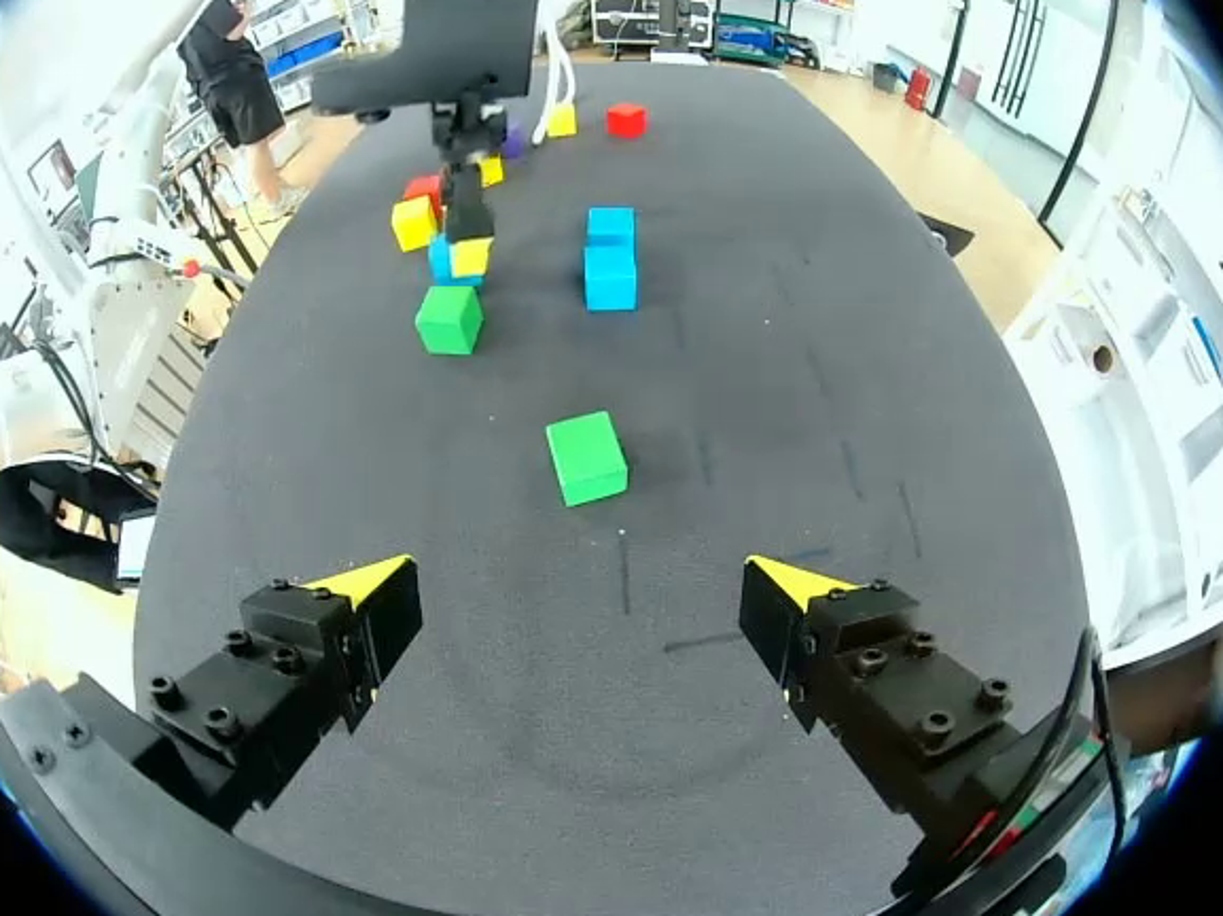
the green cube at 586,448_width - 29 mm
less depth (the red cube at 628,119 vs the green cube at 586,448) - the green cube
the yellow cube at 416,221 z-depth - 306 mm
